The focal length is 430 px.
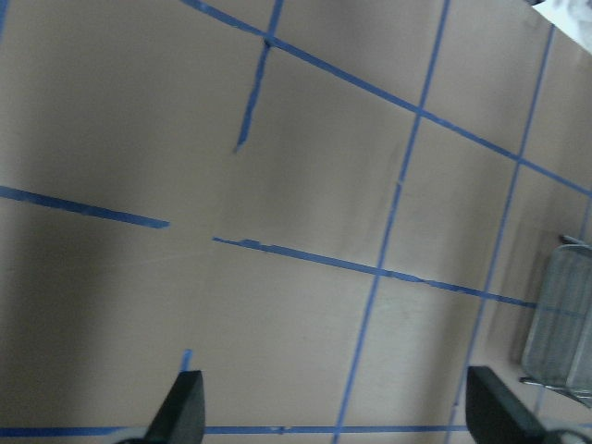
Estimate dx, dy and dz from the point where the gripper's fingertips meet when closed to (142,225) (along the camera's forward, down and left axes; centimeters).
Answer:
(29.8, -5.6, 17.9)

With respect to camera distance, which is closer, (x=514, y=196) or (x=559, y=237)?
(x=514, y=196)

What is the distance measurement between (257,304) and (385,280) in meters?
0.19

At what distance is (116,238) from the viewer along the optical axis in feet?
1.47

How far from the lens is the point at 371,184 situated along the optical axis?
577 millimetres

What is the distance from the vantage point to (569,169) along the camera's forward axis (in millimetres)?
747

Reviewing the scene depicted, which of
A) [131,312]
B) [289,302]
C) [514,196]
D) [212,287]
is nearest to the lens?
[131,312]

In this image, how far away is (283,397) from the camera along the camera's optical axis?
1.857 feet

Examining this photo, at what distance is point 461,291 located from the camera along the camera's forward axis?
26.78 inches

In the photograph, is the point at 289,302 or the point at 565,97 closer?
the point at 289,302

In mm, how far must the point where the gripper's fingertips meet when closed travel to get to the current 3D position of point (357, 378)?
491

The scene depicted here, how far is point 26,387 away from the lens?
43.3 centimetres

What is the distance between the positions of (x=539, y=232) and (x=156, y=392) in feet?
2.15

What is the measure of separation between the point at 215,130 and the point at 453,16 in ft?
1.23

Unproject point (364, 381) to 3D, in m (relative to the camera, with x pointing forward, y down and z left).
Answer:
(0.623, 0.229, -0.096)

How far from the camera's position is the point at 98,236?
441mm

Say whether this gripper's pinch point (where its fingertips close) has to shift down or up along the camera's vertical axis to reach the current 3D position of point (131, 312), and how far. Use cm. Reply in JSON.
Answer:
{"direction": "down", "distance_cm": 3.9}

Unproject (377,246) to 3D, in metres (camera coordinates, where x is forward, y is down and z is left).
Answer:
(0.597, 0.032, -0.110)

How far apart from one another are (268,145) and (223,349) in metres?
0.25

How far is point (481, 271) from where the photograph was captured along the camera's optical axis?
0.69 meters

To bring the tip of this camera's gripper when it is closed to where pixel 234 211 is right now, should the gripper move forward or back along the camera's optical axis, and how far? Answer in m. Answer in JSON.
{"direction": "forward", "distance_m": 0.339}

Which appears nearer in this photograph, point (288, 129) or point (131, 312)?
point (131, 312)

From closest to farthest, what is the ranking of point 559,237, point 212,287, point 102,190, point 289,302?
point 102,190, point 212,287, point 289,302, point 559,237

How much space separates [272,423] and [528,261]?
505mm

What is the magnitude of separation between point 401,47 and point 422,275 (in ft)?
1.05

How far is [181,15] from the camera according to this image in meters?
0.44

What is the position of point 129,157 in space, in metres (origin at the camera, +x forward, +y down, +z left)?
(0.443, -0.068, 0.175)
